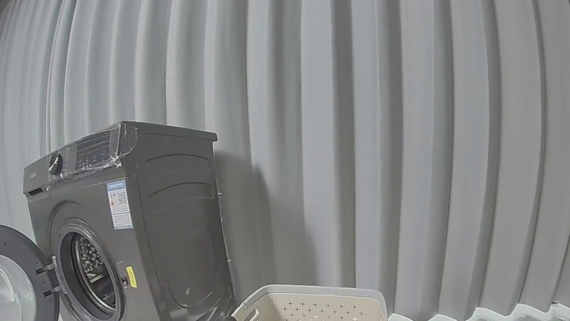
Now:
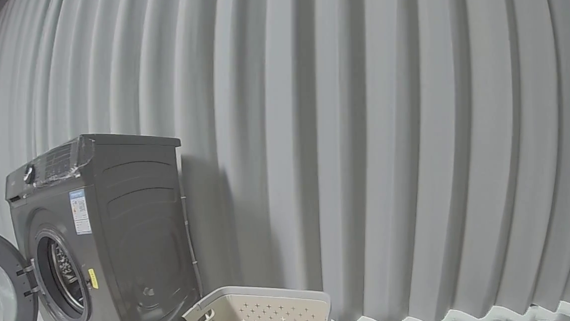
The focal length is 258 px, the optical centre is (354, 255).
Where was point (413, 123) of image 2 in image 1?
[449, 126]
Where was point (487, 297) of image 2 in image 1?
[513, 295]
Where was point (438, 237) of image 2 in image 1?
[471, 236]
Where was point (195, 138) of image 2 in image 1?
[229, 134]
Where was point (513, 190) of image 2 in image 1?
[539, 192]
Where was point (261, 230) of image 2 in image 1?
[296, 228]
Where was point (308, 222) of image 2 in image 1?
[345, 221]
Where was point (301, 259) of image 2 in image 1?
[337, 258]
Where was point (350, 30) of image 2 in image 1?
[390, 32]
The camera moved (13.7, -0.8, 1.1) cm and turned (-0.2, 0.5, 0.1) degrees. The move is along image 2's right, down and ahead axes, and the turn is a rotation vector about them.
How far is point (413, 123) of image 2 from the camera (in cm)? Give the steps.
Match in image 1: (449, 126)
Lens distortion: too large to triangulate
Depth ≈ 88.8 cm
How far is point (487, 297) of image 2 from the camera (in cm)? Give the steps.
Match in image 1: (513, 295)
Lens distortion: too large to triangulate
Depth ≈ 110.9 cm
